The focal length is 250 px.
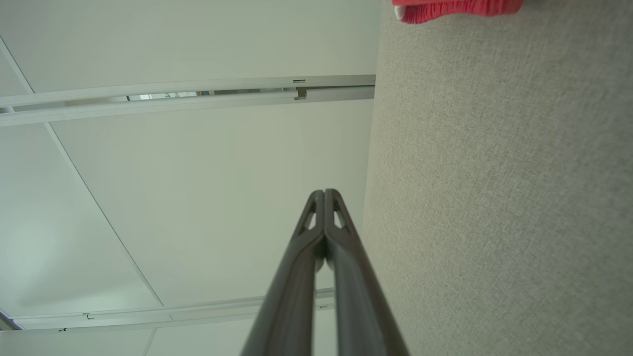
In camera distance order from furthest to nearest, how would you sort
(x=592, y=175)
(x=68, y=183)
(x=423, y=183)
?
(x=68, y=183) → (x=423, y=183) → (x=592, y=175)

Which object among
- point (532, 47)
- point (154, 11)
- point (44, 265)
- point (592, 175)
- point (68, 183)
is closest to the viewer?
point (592, 175)

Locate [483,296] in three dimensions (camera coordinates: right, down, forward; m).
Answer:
(0.126, 0.089, 0.185)

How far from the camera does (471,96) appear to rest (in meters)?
0.179

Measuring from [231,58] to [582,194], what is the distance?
0.754m

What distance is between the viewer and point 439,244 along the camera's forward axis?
0.771 ft

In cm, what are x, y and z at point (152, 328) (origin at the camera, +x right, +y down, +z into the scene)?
(-80.6, 74.2, 119.5)

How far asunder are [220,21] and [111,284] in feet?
3.893

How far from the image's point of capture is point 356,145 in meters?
0.852

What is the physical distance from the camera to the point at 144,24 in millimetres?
619

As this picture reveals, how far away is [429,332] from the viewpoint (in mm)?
270

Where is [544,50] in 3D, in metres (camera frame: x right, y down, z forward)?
(0.119, -0.066, 0.124)

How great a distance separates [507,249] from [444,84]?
136 millimetres

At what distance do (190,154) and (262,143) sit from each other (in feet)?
0.771

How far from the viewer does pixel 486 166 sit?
0.171m

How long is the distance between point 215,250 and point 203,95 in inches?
24.69

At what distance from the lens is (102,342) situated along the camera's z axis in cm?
114.8

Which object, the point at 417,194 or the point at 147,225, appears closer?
the point at 417,194

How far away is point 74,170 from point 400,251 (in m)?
1.034

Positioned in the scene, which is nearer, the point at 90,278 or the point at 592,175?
the point at 592,175

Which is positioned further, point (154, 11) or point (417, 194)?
point (154, 11)

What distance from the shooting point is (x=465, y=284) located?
0.205m

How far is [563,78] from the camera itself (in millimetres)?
117
